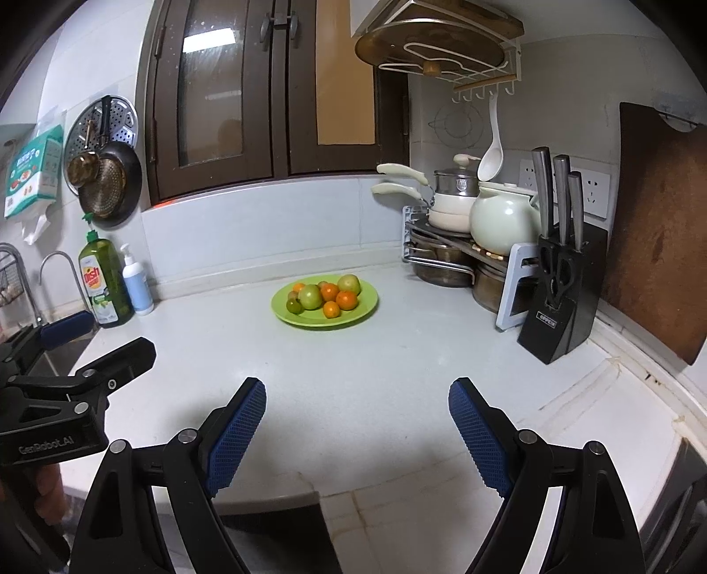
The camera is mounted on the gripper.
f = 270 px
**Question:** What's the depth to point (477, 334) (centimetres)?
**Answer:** around 46.8 centimetres

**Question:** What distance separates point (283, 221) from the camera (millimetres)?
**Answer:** around 662 millimetres

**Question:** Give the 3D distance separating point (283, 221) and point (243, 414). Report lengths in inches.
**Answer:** around 25.3 inches

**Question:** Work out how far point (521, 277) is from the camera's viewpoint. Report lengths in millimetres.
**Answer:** around 410 millimetres

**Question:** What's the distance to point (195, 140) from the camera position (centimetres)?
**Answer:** around 54.7 centimetres

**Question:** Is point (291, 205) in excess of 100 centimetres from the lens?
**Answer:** nope

